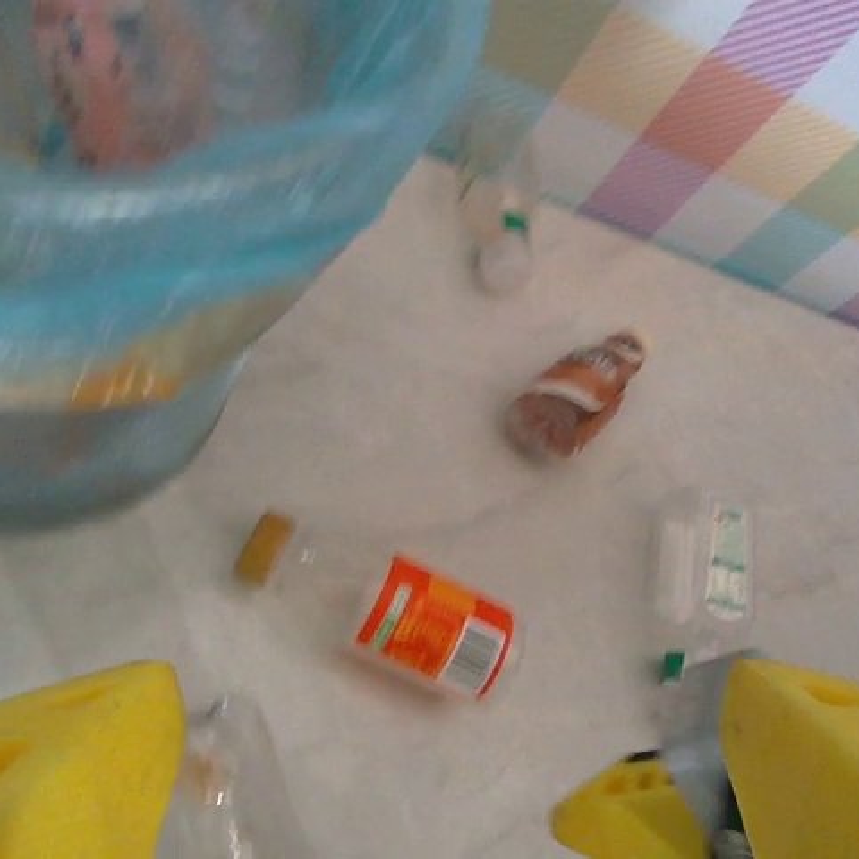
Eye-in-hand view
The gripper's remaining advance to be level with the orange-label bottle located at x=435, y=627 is 22 cm.
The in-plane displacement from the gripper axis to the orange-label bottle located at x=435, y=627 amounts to 1 cm to the left and 18 cm down.
